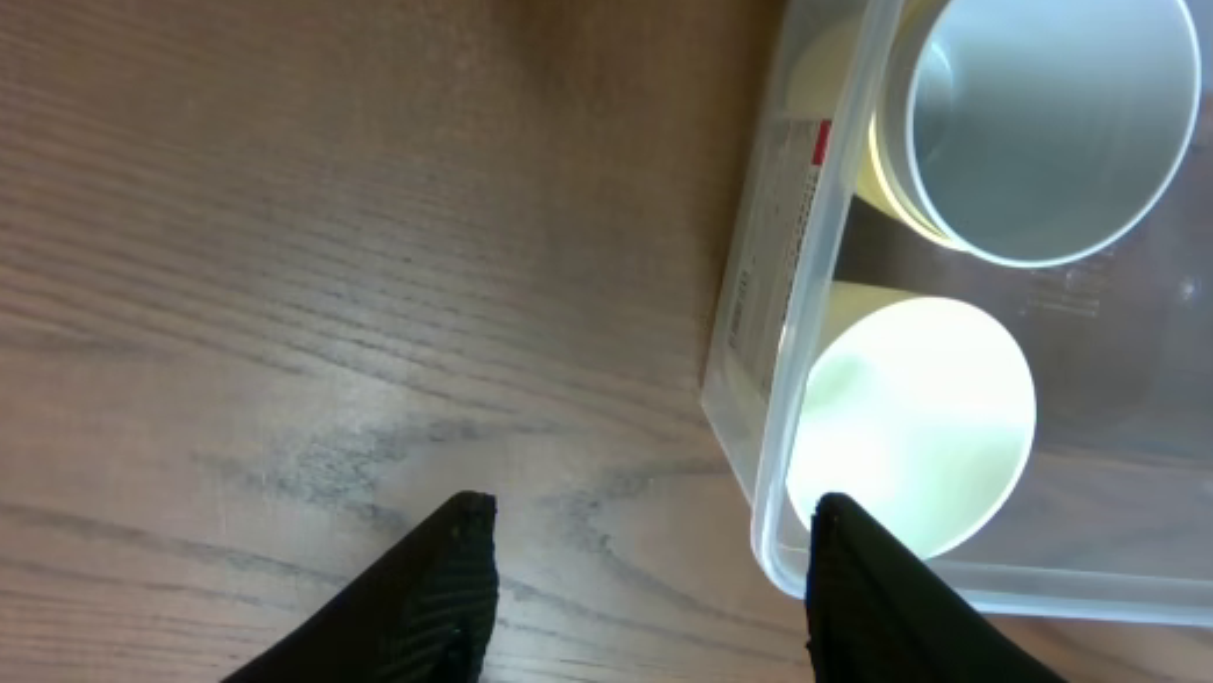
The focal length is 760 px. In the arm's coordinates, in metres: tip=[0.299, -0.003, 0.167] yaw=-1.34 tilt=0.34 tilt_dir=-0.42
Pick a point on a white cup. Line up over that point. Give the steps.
White cup: at (921, 400)
Where the gripper would land: (529, 276)
Offset right in the picture: about 0.101 m
Offset up in the picture: about -0.023 m
Picture right, in the arm's axes = (cos(yaw), sin(yaw)) = (cos(-1.34), sin(-1.34)) = (0.229, -0.973)
Picture up, in the arm's axes = (-sin(yaw), cos(yaw)) = (0.973, 0.229)
Move = offset right * picture right + offset up * picture up = 0.101 * (0.229, -0.973) + (-0.023) * (0.973, 0.229) = (0.001, -0.104) m
Goal = tip + move = (0.299, -0.003) + (0.001, -0.104) = (0.300, -0.107) m
Distance to move = sqrt(0.001^2 + (-0.104)^2) = 0.104 m
Already lined up (within 0.02 m)? 0.104 >= 0.02, so no
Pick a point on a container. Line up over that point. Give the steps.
Container: at (1188, 516)
Where the gripper would land: (529, 276)
Offset right in the picture: about 0.309 m
Offset up in the picture: about -0.127 m
Picture right, in the arm's axes = (cos(yaw), sin(yaw)) = (cos(-1.34), sin(-1.34)) = (0.229, -0.973)
Picture up, in the arm's axes = (-sin(yaw), cos(yaw)) = (0.973, 0.229)
Move = offset right * picture right + offset up * picture up = 0.309 * (0.229, -0.973) + (-0.127) * (0.973, 0.229) = (-0.053, -0.330) m
Goal = tip + move = (0.299, -0.003) + (-0.053, -0.330) = (0.246, -0.333) m
Distance to move = sqrt((-0.053)^2 + (-0.330)^2) = 0.334 m
Already lined up (within 0.02 m)? 0.334 >= 0.02, so no
